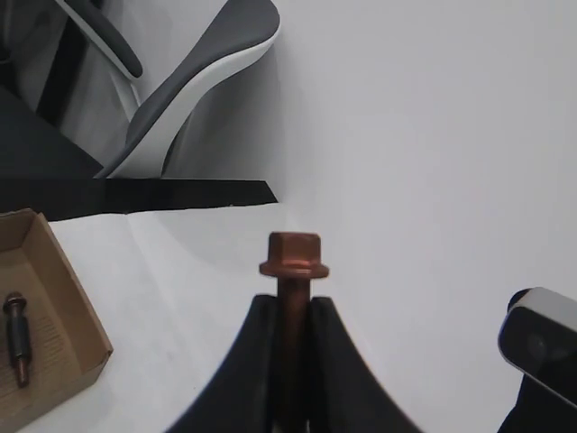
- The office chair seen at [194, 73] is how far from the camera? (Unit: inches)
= 18.6
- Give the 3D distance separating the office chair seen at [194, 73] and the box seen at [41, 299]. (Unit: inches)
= 10.2
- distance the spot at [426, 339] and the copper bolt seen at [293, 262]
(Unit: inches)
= 18.7
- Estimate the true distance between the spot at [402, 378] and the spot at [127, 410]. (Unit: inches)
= 12.8
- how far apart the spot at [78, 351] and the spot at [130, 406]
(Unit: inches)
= 2.5
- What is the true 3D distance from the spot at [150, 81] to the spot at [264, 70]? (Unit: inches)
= 12.2
